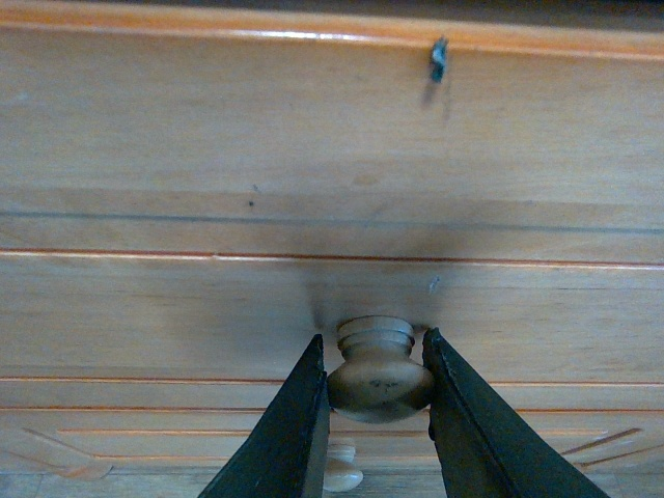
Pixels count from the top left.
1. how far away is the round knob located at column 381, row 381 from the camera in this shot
Somewhere near 8.2 cm.
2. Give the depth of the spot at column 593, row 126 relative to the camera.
It's 5.4 cm away.
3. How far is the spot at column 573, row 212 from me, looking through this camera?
Looks like 6.4 cm.
